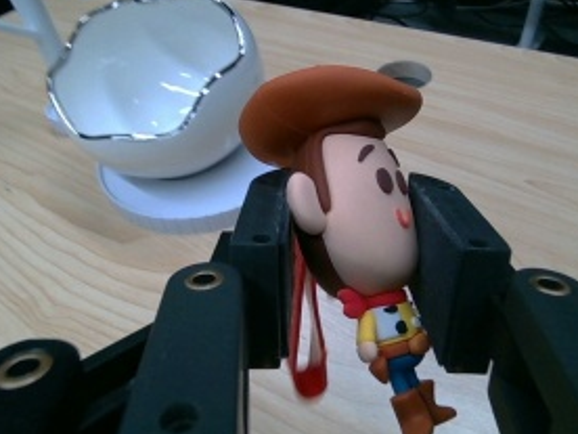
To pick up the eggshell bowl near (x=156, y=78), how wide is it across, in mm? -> 126 millimeters
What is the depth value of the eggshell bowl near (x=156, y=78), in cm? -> 35.4 centimeters
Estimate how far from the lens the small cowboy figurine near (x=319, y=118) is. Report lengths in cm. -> 10.1 centimeters
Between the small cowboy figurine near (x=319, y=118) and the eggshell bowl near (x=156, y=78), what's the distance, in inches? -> 11.5 inches
